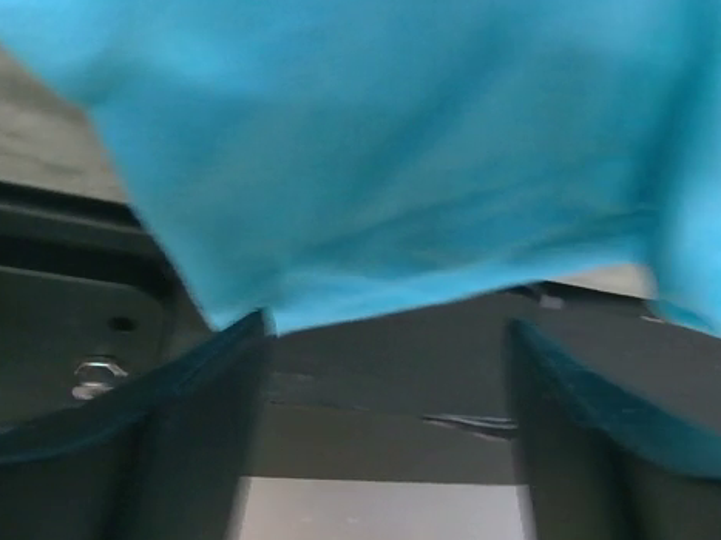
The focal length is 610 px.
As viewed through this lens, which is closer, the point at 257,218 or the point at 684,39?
the point at 684,39

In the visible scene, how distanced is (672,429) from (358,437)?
0.537 ft

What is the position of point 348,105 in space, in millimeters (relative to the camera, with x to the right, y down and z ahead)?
(-2, -35, 128)

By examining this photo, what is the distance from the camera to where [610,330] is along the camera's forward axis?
196 millimetres

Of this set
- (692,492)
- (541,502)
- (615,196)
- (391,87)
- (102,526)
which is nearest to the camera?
(692,492)

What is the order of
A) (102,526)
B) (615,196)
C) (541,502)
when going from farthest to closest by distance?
(615,196)
(541,502)
(102,526)

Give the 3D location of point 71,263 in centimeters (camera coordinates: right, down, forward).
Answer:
(-7.1, -0.2, 15.4)

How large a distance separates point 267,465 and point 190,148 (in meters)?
0.149

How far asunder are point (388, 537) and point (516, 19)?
273 mm

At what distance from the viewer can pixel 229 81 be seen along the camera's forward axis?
12.2cm

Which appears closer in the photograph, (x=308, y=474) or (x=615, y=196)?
(x=615, y=196)

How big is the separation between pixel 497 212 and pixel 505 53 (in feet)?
0.139

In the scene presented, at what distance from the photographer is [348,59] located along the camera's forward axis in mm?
120

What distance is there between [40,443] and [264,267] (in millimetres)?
91

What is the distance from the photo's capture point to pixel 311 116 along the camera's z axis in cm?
13.0

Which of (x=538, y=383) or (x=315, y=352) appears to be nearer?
(x=538, y=383)

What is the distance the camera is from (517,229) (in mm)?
154

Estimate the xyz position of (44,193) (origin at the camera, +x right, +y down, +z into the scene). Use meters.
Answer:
(-0.071, -0.017, 0.142)

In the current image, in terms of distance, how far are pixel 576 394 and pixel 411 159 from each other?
0.068m

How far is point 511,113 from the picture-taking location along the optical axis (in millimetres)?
131

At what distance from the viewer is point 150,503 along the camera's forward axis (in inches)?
3.36

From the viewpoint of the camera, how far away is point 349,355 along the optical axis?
192 mm

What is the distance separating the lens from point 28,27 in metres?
0.110
